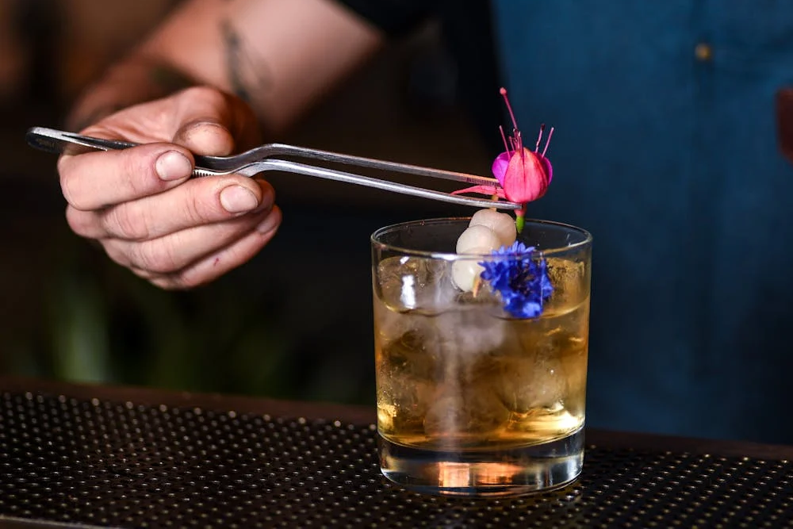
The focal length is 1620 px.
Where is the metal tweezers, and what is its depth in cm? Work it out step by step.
Position in the image: (275, 162)
Opposite edges: (26, 134), (518, 205)
Apparent span = √((518 - 26)² + (205 - 134)²) = 497 px
Real span ≈ 20.0 cm
Distance = focal length · real span / apparent span = 1620 · 20.0 / 497 = 65.2 cm
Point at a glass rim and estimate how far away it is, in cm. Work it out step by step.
Position in the image: (457, 256)
Opposite edges: (370, 238), (591, 242)
Apparent span = √((591 - 370)² + (242 - 238)²) = 221 px
Real span ≈ 8.1 cm
Distance = focal length · real span / apparent span = 1620 · 8.1 / 221 = 59.4 cm
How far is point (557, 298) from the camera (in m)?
0.590
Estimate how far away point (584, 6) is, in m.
0.929
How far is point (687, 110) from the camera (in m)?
0.917
